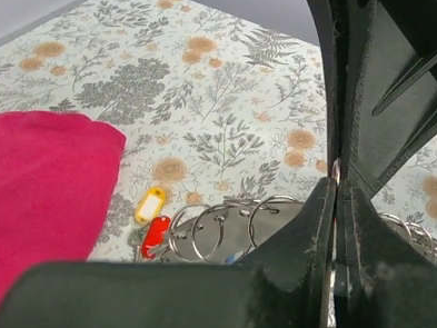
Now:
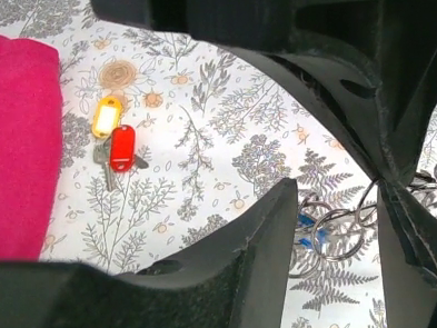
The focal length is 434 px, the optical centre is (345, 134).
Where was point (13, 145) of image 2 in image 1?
[65, 211]
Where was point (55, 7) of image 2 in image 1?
[133, 101]
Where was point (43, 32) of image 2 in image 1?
[118, 120]
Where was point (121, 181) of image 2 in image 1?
hidden
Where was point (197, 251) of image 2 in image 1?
on the gripper
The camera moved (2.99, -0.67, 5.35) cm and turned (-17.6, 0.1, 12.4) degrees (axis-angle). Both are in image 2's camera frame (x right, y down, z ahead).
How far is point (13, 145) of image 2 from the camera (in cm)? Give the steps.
In image 1: (65, 211)
Lens distortion: too large to triangulate
Depth ~ 40.3 cm
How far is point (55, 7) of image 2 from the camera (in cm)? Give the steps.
In image 1: (133, 101)
Lens distortion: too large to triangulate
Depth ~ 51.8 cm
